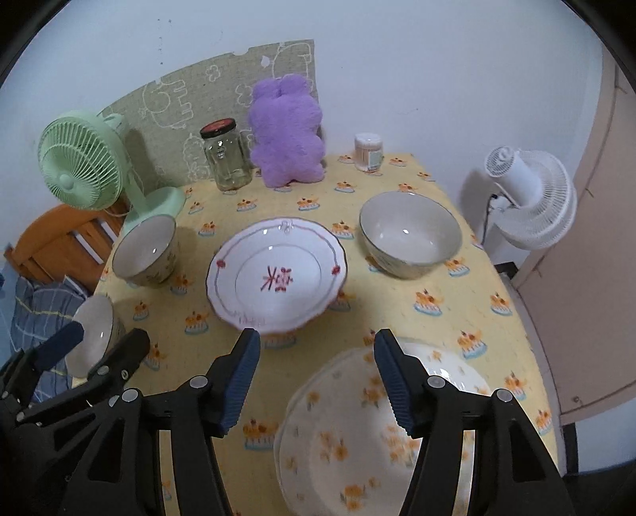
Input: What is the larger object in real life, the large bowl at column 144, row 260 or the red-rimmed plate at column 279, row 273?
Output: red-rimmed plate
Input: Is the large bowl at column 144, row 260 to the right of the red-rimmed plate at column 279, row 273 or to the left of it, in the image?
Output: left
